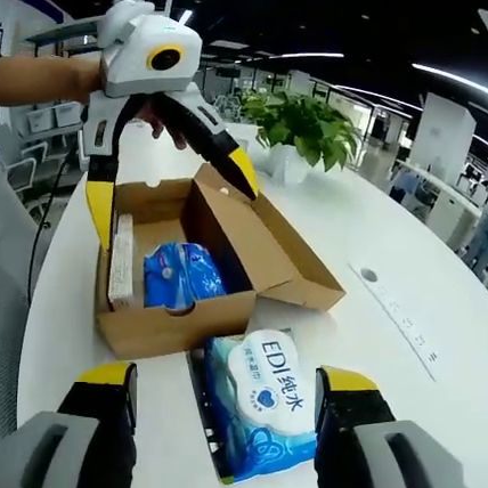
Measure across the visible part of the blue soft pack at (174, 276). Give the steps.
Physical size ≈ 9.9 cm
Endpoints: (145, 277), (219, 275)
Size in the image = sqrt((219 - 145)^2 + (277 - 275)^2) = 74 px
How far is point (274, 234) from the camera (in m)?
0.449
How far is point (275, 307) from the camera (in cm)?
33.7
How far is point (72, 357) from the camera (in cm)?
22.7
